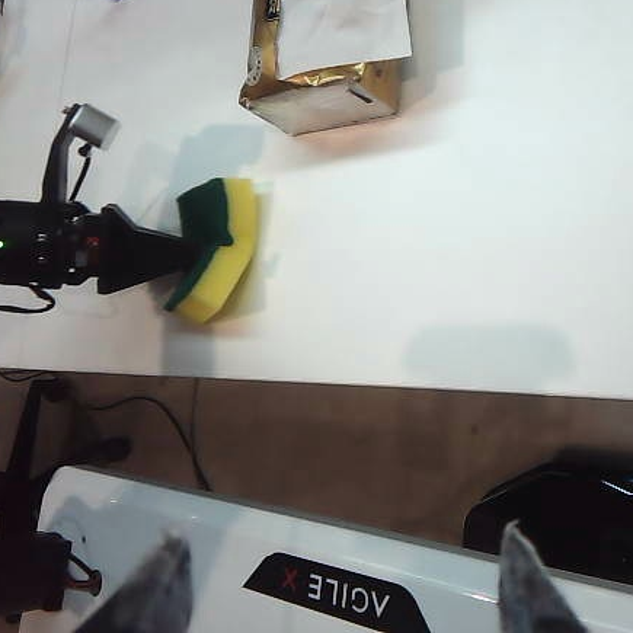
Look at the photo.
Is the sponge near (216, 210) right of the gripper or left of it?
Should be left.

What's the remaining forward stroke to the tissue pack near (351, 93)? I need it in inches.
Around 13.7 inches forward.

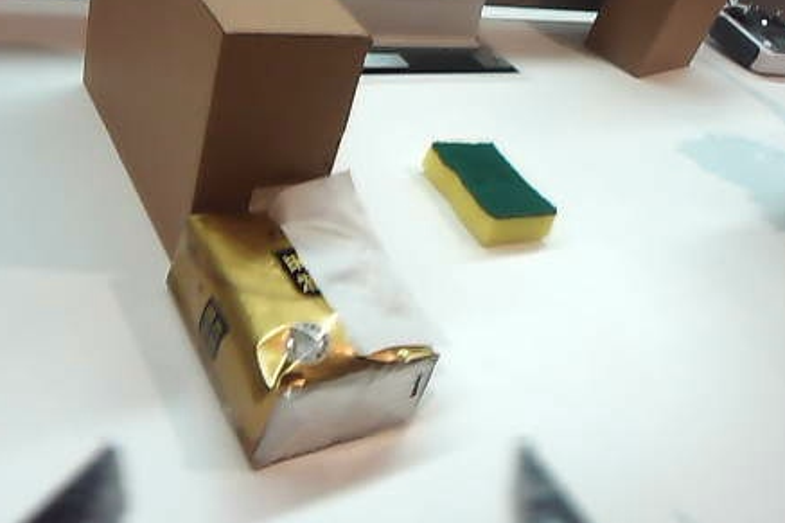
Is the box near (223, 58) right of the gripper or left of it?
Should be left.

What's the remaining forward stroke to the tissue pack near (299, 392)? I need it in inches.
Around 8.7 inches forward.

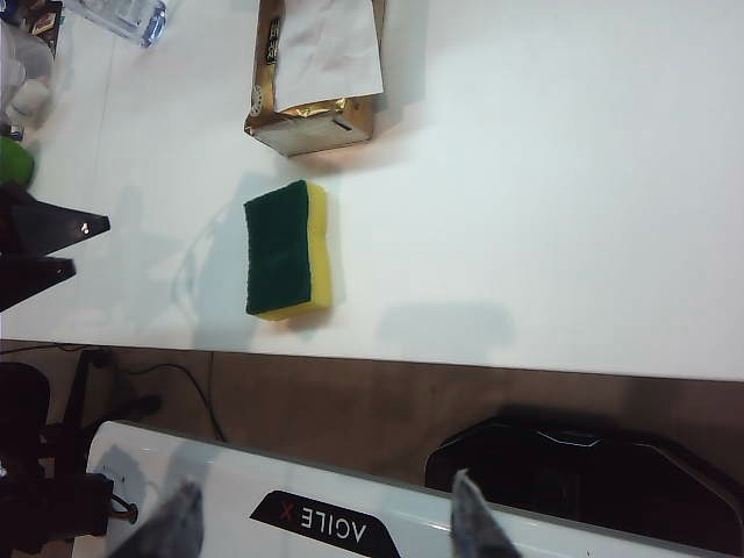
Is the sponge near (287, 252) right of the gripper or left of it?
Should be left.

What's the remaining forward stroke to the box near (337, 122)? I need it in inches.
Around 13.6 inches forward.

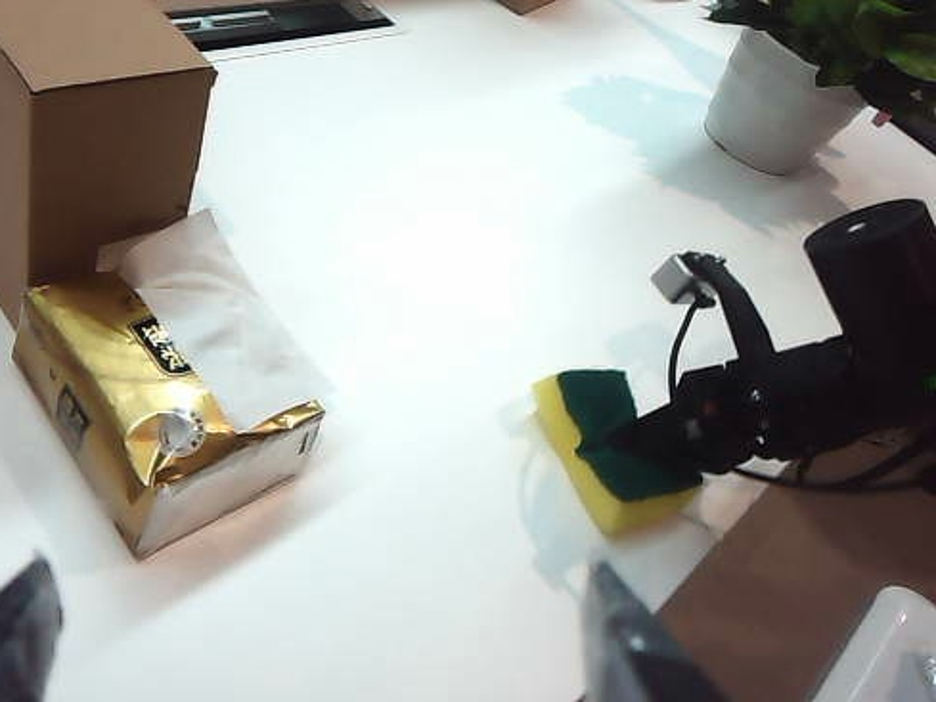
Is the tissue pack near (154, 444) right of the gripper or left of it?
Should be left.

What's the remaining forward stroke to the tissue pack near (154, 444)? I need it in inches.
Around 9.4 inches forward.

